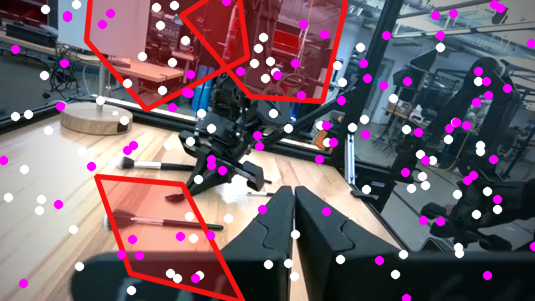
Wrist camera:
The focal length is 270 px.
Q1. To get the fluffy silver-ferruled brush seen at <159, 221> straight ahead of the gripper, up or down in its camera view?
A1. down

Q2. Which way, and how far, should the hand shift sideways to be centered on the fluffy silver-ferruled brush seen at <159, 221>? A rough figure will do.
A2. left 16 centimeters

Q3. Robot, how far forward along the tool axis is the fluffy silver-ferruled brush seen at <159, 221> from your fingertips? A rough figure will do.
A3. 21 centimeters

